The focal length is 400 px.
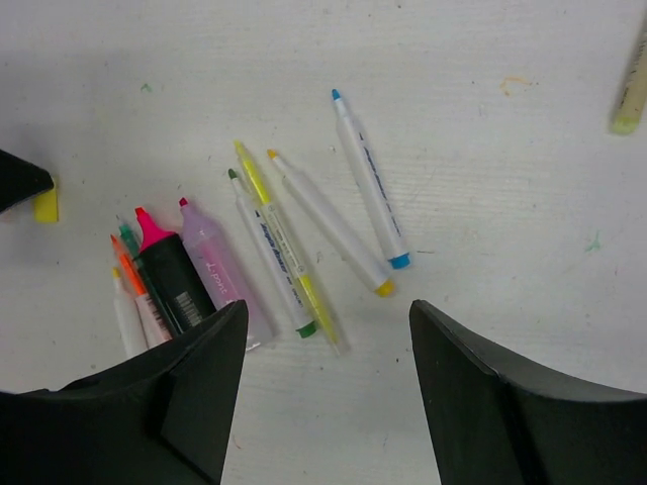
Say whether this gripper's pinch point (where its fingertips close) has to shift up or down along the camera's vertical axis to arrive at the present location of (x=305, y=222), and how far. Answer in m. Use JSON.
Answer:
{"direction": "up", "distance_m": 0.034}

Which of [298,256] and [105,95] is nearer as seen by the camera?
[298,256]

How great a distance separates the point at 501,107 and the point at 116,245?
0.251m

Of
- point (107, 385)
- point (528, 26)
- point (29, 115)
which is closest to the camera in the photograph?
point (107, 385)

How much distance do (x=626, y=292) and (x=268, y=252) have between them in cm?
20.2

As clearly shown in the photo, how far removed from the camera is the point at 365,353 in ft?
0.778

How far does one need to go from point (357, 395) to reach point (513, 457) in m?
0.180

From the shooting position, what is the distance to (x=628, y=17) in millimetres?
216

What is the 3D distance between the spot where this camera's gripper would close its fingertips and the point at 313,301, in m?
0.086

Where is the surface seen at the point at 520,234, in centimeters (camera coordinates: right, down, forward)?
(10.7, -0.8, 22.5)

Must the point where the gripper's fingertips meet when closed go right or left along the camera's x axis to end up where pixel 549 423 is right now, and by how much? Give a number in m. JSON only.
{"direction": "right", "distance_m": 0.033}

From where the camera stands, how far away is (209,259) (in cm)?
23.7

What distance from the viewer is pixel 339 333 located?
9.40 inches

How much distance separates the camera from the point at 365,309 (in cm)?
23.7

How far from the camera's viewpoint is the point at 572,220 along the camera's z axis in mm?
221

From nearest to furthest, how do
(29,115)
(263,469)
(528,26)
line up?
(528,26)
(263,469)
(29,115)

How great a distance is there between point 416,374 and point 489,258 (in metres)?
0.080

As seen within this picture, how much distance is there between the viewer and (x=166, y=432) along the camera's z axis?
0.077 meters

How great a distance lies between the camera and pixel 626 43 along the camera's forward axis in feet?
0.710

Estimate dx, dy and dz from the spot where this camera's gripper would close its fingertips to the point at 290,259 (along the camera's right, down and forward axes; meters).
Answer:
(-0.023, -0.012, 0.086)

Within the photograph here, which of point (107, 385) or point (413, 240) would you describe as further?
point (413, 240)

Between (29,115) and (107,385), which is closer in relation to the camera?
(107,385)

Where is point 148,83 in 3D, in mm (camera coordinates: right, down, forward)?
(-119, -108, 256)

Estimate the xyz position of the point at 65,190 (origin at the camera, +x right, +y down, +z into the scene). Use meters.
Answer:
(-0.179, -0.039, 0.265)

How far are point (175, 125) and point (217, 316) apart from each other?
174 millimetres

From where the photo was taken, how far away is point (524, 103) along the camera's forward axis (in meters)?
0.224

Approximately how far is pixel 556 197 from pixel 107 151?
27.9 centimetres
